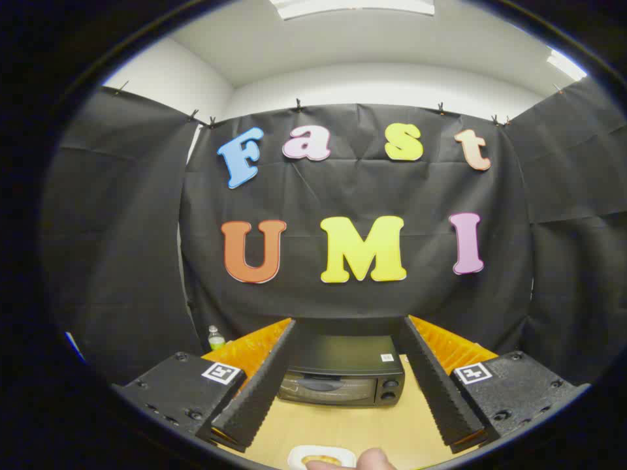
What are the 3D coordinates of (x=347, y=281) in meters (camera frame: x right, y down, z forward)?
(0.124, 0.202, 0.783)

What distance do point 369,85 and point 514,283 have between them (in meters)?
1.521

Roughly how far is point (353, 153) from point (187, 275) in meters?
1.010

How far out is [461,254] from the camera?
70.8cm

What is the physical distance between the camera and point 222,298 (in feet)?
2.764

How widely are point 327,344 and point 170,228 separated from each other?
0.860 metres

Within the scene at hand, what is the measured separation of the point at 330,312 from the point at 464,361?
742 millimetres

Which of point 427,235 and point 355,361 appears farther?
point 427,235

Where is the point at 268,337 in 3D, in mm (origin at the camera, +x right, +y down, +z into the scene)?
(-30, 71, 117)

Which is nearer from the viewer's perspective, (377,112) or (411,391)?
(411,391)

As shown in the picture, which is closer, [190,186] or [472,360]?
[472,360]

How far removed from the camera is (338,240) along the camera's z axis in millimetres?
832

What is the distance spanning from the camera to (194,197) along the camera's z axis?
0.918m

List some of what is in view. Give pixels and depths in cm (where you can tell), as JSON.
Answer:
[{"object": "black toaster oven", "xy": [341, 373], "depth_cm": 37.4}, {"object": "small green-capped bottle", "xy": [215, 338], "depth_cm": 56.4}, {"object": "wooden table", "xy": [405, 420]}, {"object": "small white plate", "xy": [298, 454]}]

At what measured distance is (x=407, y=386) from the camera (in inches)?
17.67

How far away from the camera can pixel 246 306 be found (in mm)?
818

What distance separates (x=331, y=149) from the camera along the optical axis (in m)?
0.905

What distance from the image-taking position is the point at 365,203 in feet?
2.794
